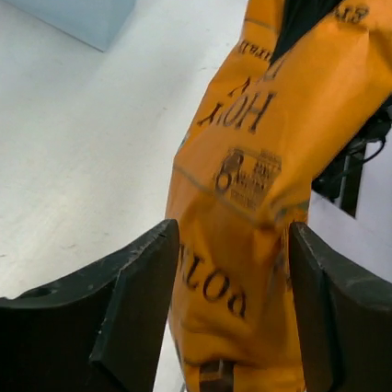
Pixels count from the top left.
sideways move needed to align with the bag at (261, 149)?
Just about 1 centimeter right.
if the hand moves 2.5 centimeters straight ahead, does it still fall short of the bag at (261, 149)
No
